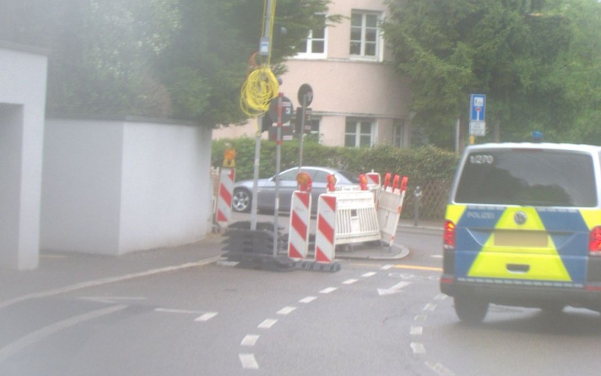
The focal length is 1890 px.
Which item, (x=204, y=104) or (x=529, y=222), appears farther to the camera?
(x=204, y=104)

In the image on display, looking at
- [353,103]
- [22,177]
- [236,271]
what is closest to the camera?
[22,177]

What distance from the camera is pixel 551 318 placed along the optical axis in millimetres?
18984

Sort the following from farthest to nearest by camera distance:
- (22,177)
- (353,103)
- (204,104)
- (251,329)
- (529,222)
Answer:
(353,103)
(204,104)
(22,177)
(529,222)
(251,329)

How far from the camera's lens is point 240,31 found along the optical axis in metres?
32.2

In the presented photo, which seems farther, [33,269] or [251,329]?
[33,269]

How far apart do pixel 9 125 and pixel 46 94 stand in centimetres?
62

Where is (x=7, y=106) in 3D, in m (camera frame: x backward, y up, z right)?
(-23.73, 1.02, -3.69)

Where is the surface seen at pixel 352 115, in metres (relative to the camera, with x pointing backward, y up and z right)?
(-55.62, 2.11, 1.53)

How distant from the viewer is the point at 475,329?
19.3m

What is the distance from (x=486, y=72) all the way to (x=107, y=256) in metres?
27.8

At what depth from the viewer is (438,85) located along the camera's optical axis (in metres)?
55.3

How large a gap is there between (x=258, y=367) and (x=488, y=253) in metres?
5.25

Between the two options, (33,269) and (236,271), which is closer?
(33,269)

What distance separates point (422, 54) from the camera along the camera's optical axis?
54957 mm

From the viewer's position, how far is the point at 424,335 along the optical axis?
61.3ft

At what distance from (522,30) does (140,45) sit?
2671 centimetres

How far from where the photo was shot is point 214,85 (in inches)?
1222

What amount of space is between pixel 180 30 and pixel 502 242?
1112 cm

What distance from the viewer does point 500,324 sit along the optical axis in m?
19.1

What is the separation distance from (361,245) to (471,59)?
21.2 m

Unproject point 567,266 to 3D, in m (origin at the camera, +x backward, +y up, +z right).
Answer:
(-18.89, -0.78, 2.65)

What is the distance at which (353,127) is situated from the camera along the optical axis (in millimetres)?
55634
